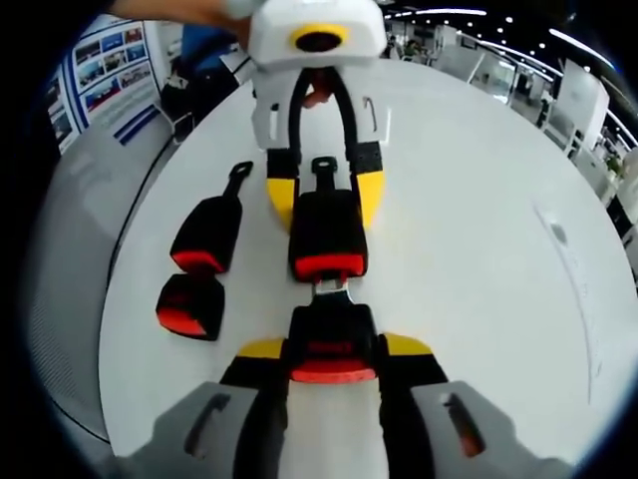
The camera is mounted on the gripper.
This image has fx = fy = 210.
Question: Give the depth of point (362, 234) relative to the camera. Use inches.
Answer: About 5.3 inches from the camera.

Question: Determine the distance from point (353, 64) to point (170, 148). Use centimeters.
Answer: Best guess: 201.2 centimeters.

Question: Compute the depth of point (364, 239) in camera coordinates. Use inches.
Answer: Looks like 5.3 inches.

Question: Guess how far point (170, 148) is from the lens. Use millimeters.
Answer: It's about 1337 millimeters away.

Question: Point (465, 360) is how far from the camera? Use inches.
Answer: About 4.2 inches from the camera.

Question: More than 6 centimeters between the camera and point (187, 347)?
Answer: Yes

